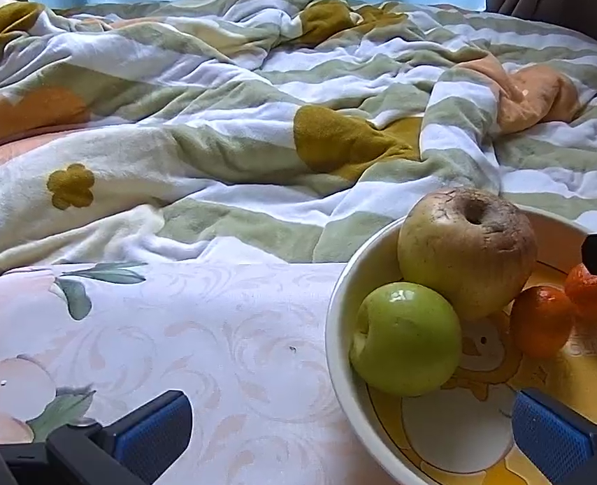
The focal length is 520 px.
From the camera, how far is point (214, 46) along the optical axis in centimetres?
89.7

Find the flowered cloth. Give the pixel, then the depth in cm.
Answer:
(210, 335), 27.9 cm

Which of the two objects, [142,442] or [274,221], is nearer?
[142,442]

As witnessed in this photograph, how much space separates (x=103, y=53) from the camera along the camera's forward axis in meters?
0.740

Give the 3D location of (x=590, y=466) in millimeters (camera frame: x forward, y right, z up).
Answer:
(73, 49, -38)

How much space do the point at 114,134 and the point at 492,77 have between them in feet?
1.915

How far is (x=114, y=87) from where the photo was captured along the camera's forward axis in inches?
29.95

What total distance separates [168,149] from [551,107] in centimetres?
60.5

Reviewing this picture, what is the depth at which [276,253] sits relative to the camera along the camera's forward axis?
556 millimetres

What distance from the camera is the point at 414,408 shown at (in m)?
0.237

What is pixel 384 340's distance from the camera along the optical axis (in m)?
0.219

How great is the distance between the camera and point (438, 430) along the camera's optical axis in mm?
229

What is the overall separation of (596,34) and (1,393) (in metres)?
1.488

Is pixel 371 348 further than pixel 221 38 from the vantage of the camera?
No

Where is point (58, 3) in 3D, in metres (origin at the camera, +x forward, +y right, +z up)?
(1.297, -0.713, 0.701)

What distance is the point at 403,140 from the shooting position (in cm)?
65.8

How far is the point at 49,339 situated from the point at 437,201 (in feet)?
0.754

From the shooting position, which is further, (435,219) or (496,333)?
(496,333)
